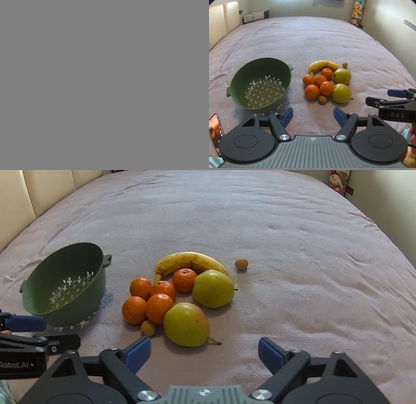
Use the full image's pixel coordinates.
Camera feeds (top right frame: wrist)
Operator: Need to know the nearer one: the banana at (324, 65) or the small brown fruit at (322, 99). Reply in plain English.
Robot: Between the banana at (324, 65) and the small brown fruit at (322, 99), the one more in the foreground is the small brown fruit.
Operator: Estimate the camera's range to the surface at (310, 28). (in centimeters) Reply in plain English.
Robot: Looking through the camera, the surface at (310, 28) is about 77.9 centimeters away.
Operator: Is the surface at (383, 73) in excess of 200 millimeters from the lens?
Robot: Yep
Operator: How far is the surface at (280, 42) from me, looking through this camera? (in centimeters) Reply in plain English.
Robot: The surface at (280, 42) sits 55.4 centimeters from the camera.
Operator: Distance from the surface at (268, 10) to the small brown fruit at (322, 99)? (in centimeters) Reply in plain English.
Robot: The surface at (268, 10) lies at a distance from the small brown fruit at (322, 99) of about 225.4 centimeters.
